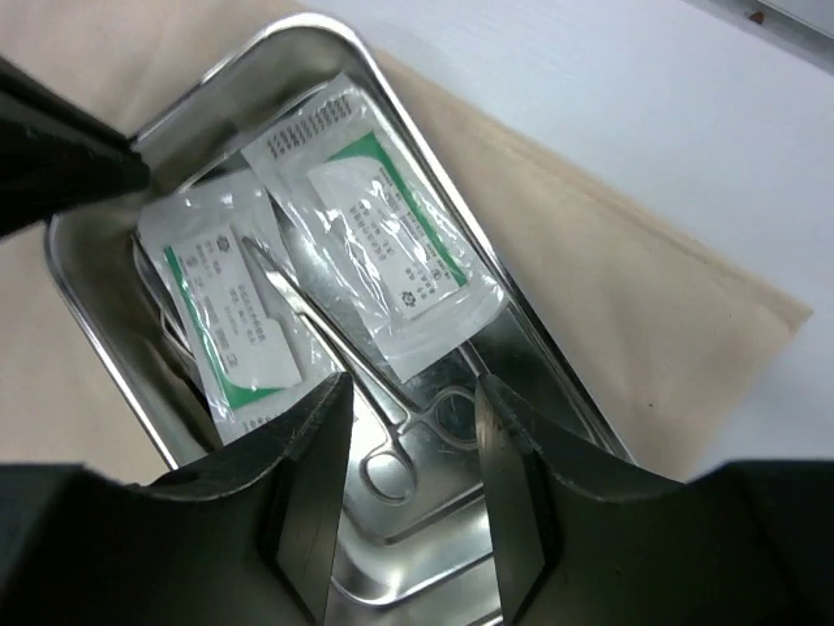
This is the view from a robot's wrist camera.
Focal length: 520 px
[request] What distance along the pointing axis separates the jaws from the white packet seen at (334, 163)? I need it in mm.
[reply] 116 millimeters
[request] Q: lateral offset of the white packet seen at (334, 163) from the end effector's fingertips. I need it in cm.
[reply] 3.3 centimeters left
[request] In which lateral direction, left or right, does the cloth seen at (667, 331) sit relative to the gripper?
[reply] right
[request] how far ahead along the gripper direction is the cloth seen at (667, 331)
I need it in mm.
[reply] 50 millimeters
